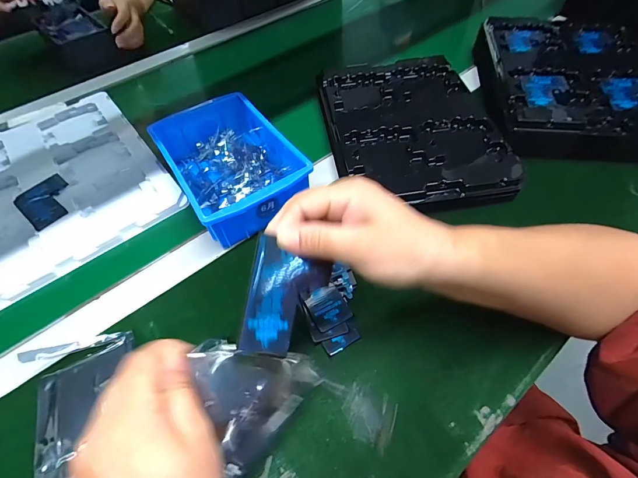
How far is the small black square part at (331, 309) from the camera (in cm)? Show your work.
Opposite edges: (317, 290), (335, 326)
Actual size: about 4.0 cm
Apparent size = sqrt((335 - 317)^2 + (326 - 290)^2) = 40 px
Focal length: about 330 px
Distance = focal length * actual size / apparent size = 330 * 4.0 / 40 = 33.0 cm
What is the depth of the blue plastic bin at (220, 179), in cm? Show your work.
Opposite edges: (190, 107), (261, 230)
Actual size: about 17.6 cm
Apparent size = sqrt((261 - 190)^2 + (230 - 107)^2) = 142 px
Distance = focal length * actual size / apparent size = 330 * 17.6 / 142 = 40.9 cm
